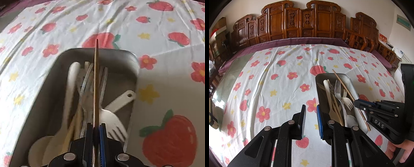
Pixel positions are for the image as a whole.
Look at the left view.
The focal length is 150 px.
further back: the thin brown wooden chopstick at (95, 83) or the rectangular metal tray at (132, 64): The rectangular metal tray.
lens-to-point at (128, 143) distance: 0.176 m.
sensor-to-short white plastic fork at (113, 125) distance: 0.166 m.
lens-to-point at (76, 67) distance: 0.205 m.
